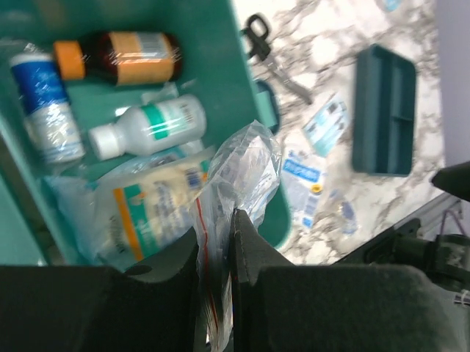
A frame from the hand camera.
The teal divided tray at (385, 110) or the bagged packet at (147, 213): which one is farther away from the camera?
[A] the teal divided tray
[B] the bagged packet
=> [A] the teal divided tray
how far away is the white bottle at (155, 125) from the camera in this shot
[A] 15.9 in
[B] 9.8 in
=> [B] 9.8 in
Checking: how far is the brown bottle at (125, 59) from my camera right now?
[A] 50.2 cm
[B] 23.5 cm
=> [B] 23.5 cm
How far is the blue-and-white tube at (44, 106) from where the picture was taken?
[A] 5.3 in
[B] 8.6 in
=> [B] 8.6 in
